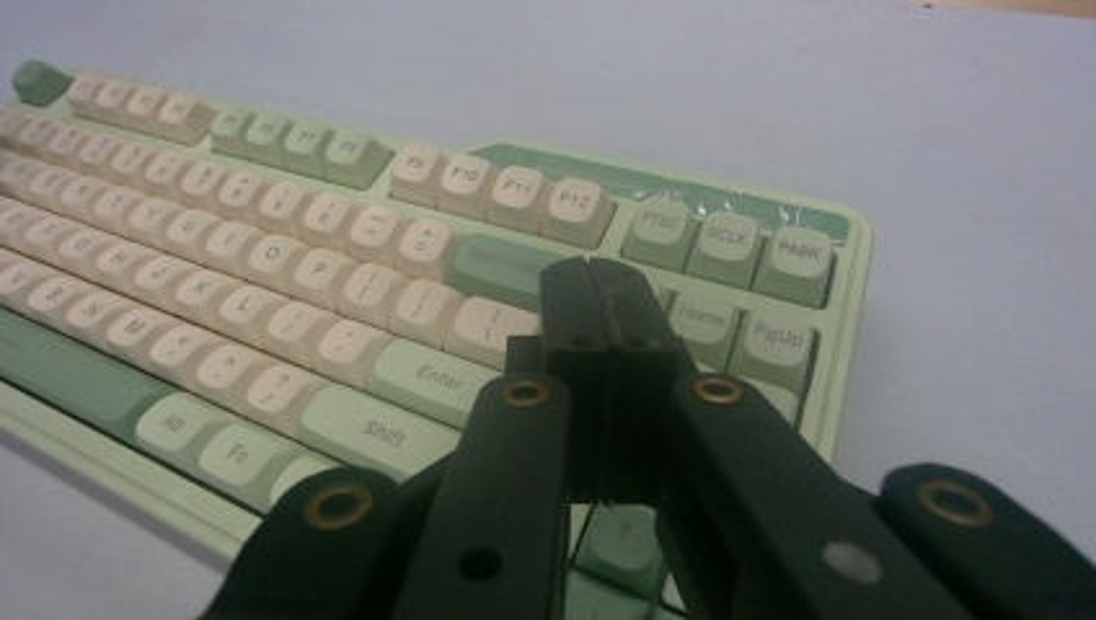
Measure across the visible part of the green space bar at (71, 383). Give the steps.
Real size ≈ 1.9 cm
Edge pixels: (60, 407), (89, 347)
Size in the image = √((89 − 60)² + (407 − 347)²) = 67 px
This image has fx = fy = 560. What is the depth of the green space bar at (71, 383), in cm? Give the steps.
Distance = focal length × real size / size in the image = 560 × 1.9 / 67 = 15.9 cm
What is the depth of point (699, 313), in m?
0.143
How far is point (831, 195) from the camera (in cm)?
21.3
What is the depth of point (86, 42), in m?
0.351
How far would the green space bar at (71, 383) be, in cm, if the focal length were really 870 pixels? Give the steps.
Distance = focal length × real size / size in the image = 870 × 1.9 / 67 = 24.7 cm
